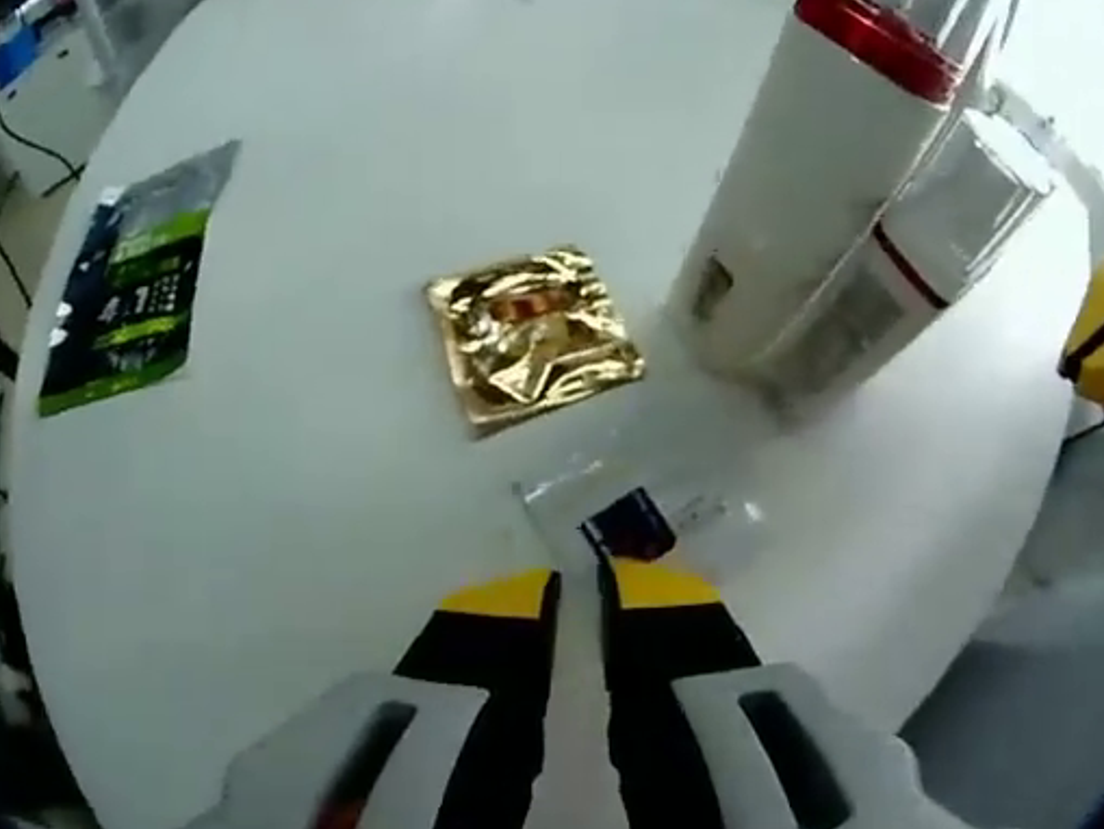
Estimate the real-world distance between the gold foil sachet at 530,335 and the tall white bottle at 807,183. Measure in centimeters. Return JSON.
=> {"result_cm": 10.2}
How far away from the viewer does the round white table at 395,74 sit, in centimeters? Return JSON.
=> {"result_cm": 25.4}
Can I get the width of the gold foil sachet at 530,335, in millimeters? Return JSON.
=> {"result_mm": 64}
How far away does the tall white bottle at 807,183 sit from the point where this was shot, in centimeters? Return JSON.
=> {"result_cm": 9.2}
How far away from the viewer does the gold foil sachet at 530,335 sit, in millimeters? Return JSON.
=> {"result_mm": 160}
